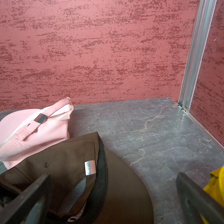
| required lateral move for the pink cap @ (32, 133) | left |
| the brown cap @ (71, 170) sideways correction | left: 2.9 inches |
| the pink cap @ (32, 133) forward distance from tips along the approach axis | 5.1 inches |
